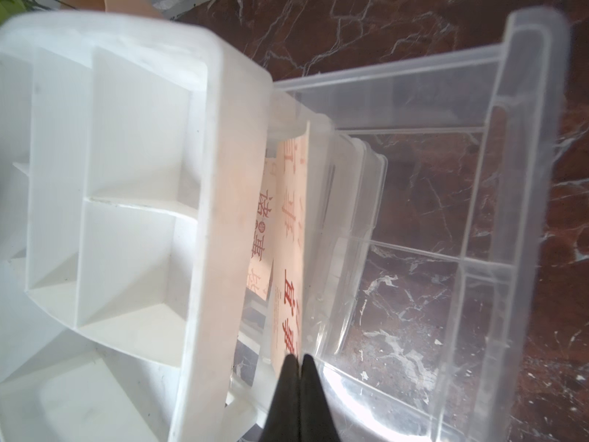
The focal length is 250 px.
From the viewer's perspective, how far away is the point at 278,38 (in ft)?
1.191

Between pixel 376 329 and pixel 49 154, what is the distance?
31.5 centimetres

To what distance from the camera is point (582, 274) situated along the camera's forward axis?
19.5cm

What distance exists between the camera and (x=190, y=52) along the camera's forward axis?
0.313ft

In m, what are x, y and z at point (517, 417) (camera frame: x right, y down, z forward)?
(0.198, 0.163, 0.218)

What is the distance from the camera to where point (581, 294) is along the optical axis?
0.196m

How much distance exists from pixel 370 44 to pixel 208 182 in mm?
285

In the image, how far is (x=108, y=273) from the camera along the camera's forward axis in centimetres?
13.0

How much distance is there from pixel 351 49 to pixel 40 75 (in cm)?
29.0

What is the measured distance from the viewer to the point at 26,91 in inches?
6.32

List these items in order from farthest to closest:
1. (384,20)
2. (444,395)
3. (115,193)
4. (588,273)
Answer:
(384,20), (444,395), (588,273), (115,193)

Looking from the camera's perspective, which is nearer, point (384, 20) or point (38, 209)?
point (38, 209)

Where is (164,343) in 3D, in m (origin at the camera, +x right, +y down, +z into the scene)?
(-0.067, 0.059, 0.128)

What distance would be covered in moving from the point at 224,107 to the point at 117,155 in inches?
2.47

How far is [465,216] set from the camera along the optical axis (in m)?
0.239

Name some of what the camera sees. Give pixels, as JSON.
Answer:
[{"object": "postcard", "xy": [290, 229]}]

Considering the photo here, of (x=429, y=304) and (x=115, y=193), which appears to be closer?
(x=115, y=193)

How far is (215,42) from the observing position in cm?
9.3
